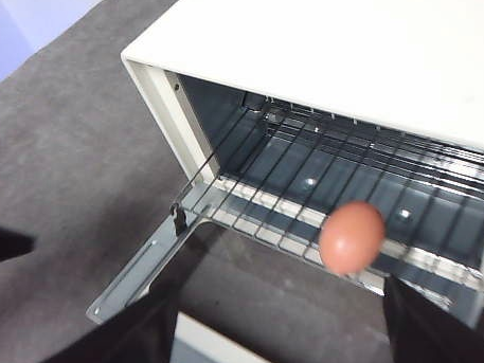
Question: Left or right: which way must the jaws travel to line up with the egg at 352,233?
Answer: right

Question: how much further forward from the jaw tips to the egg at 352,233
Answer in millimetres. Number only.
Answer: 199

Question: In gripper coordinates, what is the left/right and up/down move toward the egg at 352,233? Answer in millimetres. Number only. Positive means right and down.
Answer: (51, 87)

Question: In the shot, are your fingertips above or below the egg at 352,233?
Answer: below

